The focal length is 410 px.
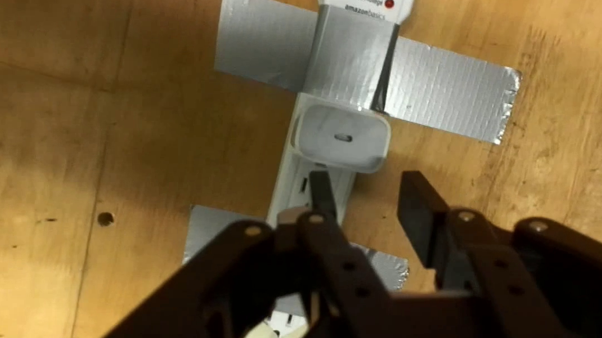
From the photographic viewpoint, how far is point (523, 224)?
121 mm

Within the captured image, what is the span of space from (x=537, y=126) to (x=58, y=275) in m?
0.333

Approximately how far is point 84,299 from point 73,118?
0.122 meters

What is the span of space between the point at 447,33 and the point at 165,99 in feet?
0.586

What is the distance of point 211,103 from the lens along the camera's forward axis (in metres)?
0.258

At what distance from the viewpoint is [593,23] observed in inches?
10.17

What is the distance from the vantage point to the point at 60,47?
0.248 m

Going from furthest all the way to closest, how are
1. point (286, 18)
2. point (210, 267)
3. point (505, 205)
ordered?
point (505, 205) → point (286, 18) → point (210, 267)

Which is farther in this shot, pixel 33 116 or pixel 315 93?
pixel 33 116

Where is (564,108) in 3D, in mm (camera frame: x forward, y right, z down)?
(268, 172, -40)

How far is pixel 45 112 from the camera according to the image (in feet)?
0.835

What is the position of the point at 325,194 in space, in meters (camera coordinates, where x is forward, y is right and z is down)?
(0.147, 0.009, 0.009)

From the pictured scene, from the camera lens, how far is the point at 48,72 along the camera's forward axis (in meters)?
0.250

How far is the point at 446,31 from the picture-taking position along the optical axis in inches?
10.06

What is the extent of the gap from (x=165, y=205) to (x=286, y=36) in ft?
0.435

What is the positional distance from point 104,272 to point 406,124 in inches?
8.81

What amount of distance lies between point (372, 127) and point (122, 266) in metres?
0.192

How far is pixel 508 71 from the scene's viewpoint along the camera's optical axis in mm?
261

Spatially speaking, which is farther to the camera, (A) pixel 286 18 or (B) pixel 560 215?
(B) pixel 560 215

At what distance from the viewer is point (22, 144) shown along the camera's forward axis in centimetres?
25.8

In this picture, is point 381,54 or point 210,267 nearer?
point 210,267

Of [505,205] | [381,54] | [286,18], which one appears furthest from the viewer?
[505,205]

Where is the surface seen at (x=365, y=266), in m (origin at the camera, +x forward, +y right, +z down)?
(0.095, 0.015, 0.023)
